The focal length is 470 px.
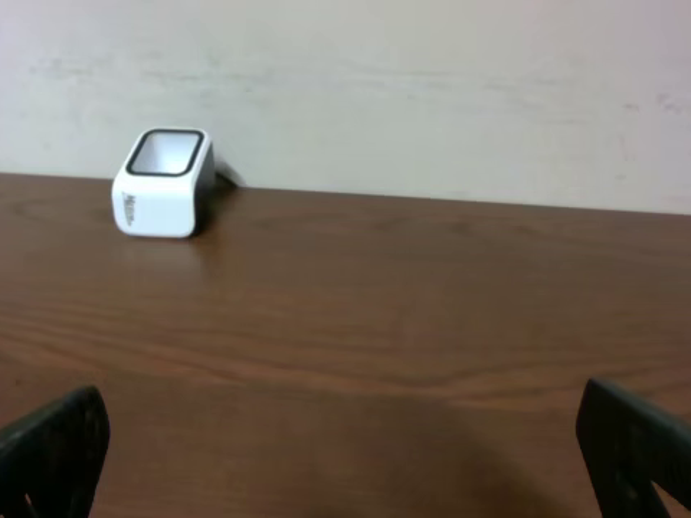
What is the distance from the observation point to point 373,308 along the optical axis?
1.320 feet

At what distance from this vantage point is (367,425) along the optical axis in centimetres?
29.7

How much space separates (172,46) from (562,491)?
0.57 meters

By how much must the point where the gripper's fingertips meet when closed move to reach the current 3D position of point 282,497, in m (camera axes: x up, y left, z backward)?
(-0.095, 0.032, -0.158)

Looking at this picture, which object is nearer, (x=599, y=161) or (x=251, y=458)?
(x=251, y=458)

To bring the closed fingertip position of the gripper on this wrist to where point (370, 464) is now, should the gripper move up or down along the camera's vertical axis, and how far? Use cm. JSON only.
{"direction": "down", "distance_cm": 8.5}

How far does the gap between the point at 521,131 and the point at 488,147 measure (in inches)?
1.60

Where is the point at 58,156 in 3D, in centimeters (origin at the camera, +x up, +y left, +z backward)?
(14.0, 39.1, -62.1)

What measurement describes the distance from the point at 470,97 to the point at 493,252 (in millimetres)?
187

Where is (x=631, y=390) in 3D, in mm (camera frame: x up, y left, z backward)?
(-92, -200, -330)

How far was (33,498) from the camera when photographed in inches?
2.80

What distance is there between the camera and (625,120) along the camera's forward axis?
0.54m

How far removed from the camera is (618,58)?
50.8cm

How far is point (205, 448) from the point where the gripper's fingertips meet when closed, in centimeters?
21.5

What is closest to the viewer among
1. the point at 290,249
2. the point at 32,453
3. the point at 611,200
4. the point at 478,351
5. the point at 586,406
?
the point at 32,453

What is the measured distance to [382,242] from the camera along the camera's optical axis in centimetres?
50.2

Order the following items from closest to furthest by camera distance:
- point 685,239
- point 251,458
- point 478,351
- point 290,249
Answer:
1. point 251,458
2. point 478,351
3. point 290,249
4. point 685,239

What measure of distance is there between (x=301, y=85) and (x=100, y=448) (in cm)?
52.0

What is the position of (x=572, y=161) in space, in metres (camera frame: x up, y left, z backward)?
(0.118, -0.274, -0.568)

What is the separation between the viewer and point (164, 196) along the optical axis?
1.536 ft

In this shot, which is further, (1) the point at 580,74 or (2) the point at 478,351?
(1) the point at 580,74

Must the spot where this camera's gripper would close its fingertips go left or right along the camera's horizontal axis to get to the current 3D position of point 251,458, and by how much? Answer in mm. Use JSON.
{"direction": "left", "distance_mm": 53}

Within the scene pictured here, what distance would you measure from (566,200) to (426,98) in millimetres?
222

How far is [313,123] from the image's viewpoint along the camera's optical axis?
570 mm

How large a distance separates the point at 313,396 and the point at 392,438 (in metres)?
0.06

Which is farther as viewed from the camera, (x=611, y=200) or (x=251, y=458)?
(x=611, y=200)

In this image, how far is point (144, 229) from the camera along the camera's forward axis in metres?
0.49
